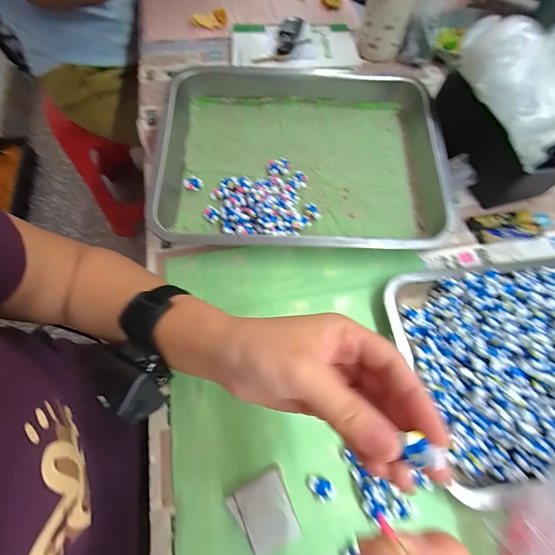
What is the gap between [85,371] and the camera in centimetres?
30.1

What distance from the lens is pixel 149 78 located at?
46.9cm

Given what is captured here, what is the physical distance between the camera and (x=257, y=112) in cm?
41.5

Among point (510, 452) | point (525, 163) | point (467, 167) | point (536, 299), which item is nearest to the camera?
point (510, 452)

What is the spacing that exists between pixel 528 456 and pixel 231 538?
0.260m

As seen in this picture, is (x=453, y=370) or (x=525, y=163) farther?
(x=525, y=163)

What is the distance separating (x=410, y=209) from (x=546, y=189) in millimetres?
193

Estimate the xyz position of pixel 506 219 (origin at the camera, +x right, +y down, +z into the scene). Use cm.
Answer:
(29.0, -7.4, 35.7)

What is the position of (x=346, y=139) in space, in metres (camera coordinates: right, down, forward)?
(0.099, -0.198, 0.406)

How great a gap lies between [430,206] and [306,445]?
298 mm

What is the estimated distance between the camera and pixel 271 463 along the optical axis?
0.840 feet

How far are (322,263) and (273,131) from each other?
0.219 m

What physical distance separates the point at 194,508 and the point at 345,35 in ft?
2.243

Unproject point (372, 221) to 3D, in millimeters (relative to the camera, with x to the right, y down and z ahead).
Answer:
(122, -72, 363)

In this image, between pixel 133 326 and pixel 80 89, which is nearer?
pixel 133 326

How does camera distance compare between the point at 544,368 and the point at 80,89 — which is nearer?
the point at 544,368

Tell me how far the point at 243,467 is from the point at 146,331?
0.505 feet

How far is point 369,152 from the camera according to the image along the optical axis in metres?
0.402

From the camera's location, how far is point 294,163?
1.281 feet

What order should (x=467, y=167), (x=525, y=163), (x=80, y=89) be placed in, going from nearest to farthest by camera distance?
1. (x=525, y=163)
2. (x=467, y=167)
3. (x=80, y=89)

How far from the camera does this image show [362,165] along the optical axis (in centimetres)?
39.2

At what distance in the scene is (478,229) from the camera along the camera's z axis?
354mm

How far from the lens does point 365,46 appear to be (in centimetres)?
44.3
